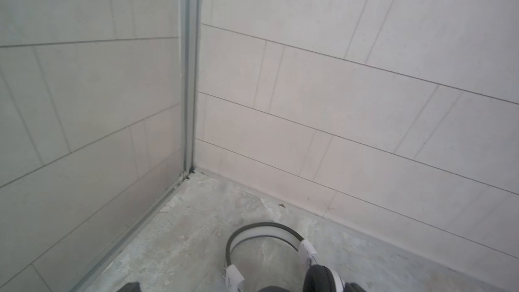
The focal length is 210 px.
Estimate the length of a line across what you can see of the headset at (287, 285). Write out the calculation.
True size ≈ 16.9 cm
Edge pixels: (229, 290), (342, 281)
Size in the image = √((342 − 229)² + (290 − 281)²) = 113 px
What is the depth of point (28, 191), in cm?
27.6
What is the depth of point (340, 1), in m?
0.355
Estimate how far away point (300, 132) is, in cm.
48.5
